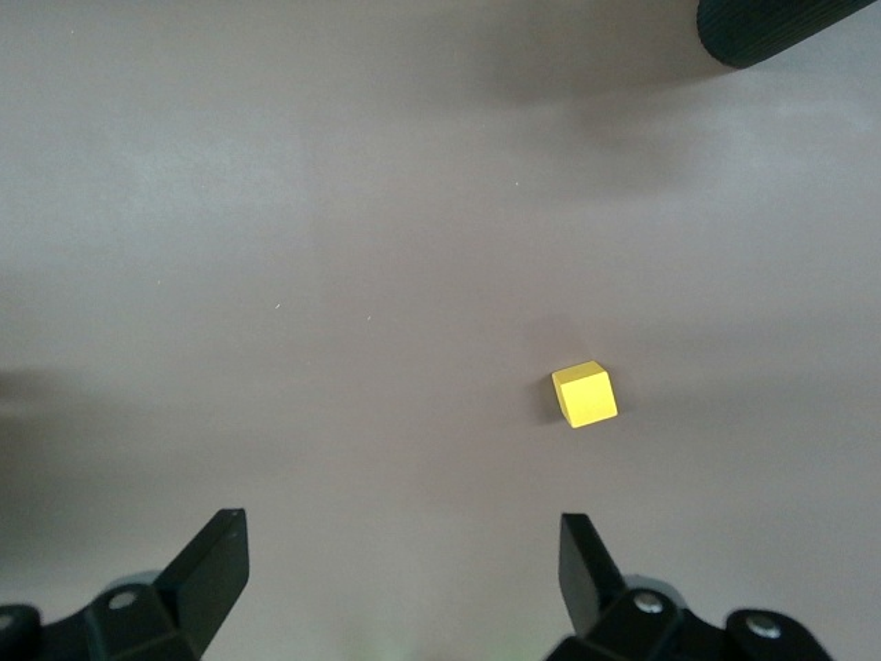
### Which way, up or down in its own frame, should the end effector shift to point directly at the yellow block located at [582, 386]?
It's down.

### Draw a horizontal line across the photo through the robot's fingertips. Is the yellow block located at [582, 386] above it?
Yes.

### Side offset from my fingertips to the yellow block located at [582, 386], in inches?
Should be 6.2 inches right.

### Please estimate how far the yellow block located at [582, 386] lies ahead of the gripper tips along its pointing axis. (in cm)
I'd say 37.8 centimeters.

